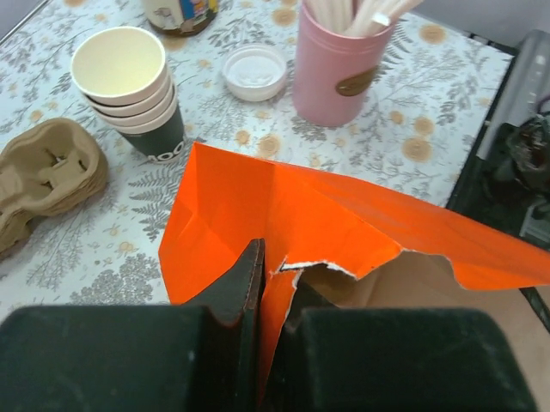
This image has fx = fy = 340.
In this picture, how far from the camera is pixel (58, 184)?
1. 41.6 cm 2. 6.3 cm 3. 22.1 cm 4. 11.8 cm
1.
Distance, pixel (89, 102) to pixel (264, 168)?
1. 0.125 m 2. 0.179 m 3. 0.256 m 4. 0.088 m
3.
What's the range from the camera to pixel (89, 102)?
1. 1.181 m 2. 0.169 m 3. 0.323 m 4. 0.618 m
3.
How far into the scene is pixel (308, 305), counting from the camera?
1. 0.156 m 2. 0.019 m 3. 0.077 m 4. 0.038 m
3.
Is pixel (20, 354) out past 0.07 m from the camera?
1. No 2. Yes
1.
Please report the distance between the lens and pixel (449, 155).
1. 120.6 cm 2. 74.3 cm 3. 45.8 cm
3.
